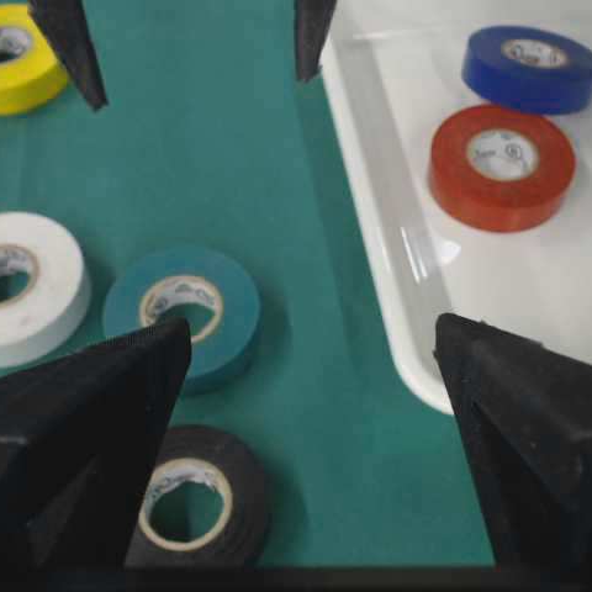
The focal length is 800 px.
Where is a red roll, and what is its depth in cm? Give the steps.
Location: (502, 165)
Edges: (432, 153), (567, 186)
Span in the image = √((567 - 432)² + (186 - 153)²) = 139 px
True span ≈ 7.0 cm
Distance = focal length × true span / span in the image = 800 × 7.0 / 139 = 40.3 cm
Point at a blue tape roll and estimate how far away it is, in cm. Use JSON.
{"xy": [529, 70], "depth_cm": 42.5}
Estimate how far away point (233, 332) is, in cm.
35.9
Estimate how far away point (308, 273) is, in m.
0.40
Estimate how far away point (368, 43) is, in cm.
48.8
